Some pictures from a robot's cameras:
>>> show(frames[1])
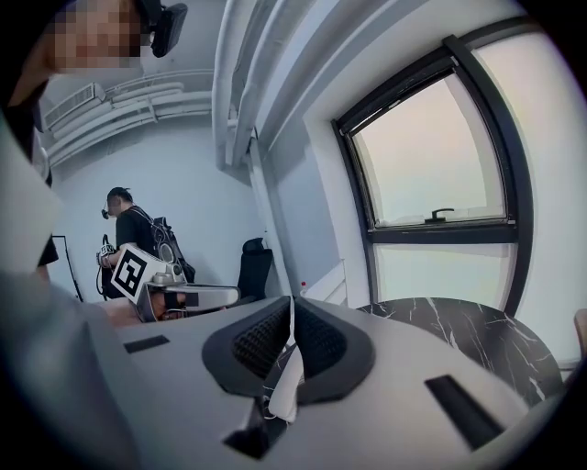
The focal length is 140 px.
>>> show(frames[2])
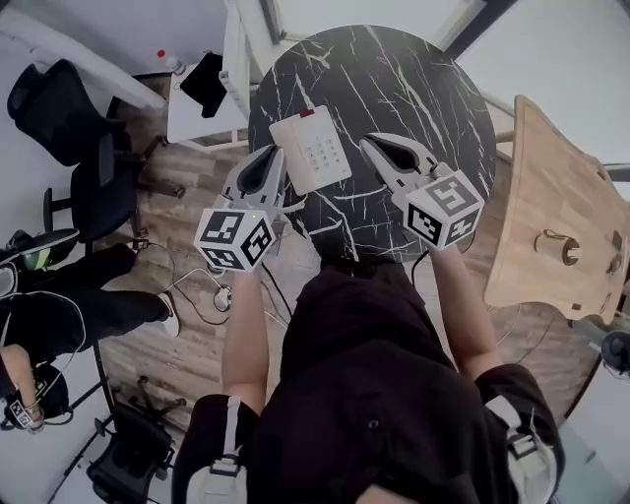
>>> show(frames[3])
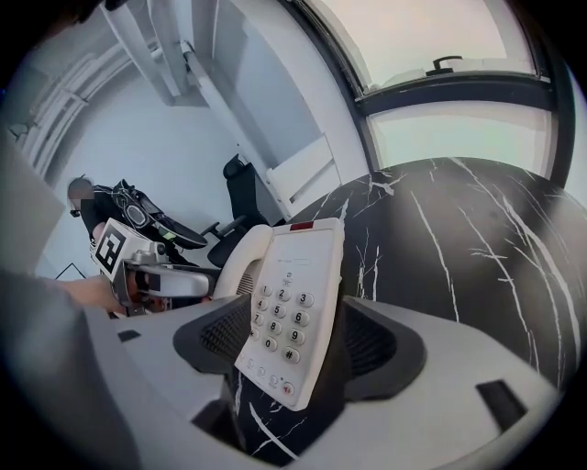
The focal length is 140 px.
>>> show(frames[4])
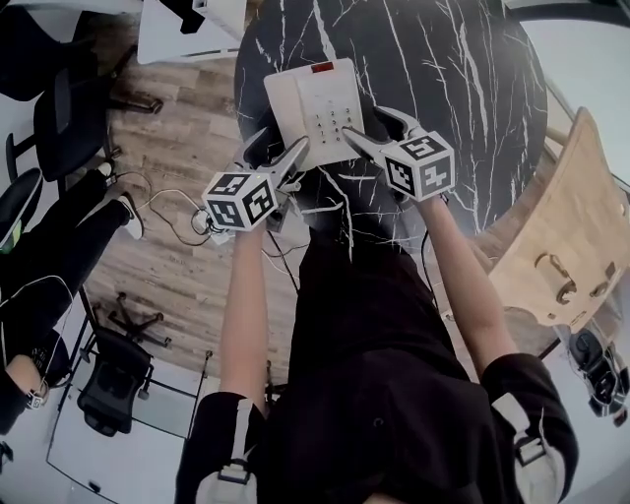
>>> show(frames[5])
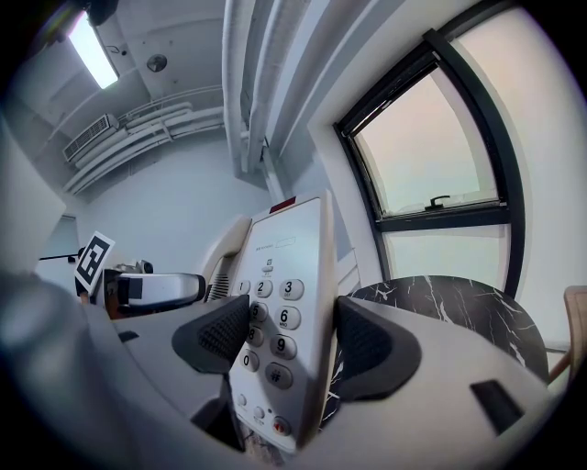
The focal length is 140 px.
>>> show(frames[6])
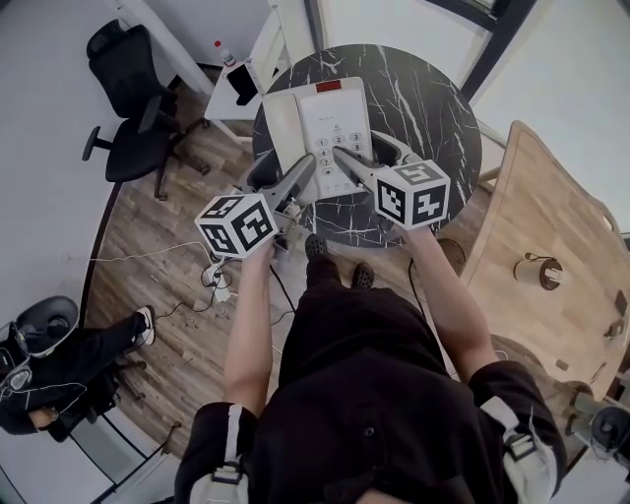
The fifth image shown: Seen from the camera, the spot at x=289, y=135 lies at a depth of 119.7 cm.
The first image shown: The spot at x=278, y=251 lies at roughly 134.1 cm from the camera.
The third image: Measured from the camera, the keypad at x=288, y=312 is 13.4 cm away.
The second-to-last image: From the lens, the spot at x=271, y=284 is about 10.2 cm away.
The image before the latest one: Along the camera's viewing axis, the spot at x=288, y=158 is 139.6 cm out.
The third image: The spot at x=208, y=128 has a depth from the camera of 111.3 cm.
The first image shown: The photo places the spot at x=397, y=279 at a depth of 84.0 cm.
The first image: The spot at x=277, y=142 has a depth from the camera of 120.6 cm.
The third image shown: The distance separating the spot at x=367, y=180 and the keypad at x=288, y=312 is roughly 36.0 cm.
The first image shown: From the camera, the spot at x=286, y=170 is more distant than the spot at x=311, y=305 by 108.1 cm.
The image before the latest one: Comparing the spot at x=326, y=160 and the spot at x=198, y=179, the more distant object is the spot at x=198, y=179.
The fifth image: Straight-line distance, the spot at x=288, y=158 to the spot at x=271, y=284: 154.1 cm.
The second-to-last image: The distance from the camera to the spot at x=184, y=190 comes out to 152.6 cm.
